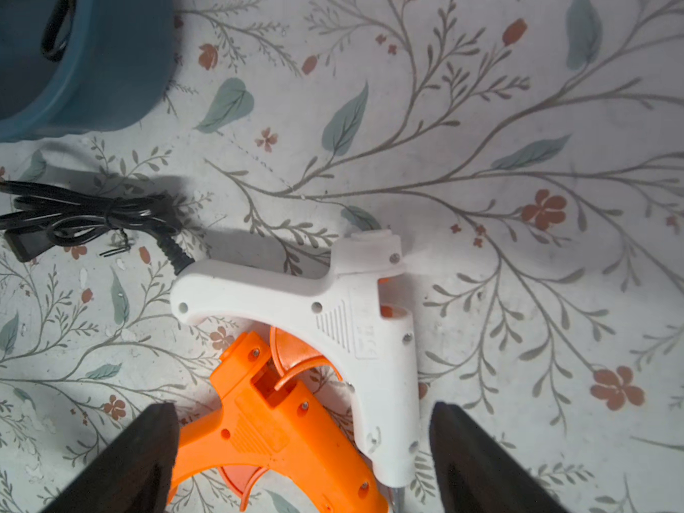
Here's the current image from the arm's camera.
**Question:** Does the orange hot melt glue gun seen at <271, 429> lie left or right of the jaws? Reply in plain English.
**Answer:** Relative to my fingers, the orange hot melt glue gun seen at <271, 429> is on my left.

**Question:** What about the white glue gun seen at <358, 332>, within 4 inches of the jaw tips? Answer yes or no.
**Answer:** yes

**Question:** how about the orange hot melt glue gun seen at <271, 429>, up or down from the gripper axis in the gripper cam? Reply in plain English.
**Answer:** To point right at the orange hot melt glue gun seen at <271, 429>, the image-frame shift for the gripper is down.

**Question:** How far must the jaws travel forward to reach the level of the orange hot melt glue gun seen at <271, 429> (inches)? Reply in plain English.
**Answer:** Ignoring sideways offset, the orange hot melt glue gun seen at <271, 429> is ahead of the fingertips along the gripper's axis by 1.7 inches.

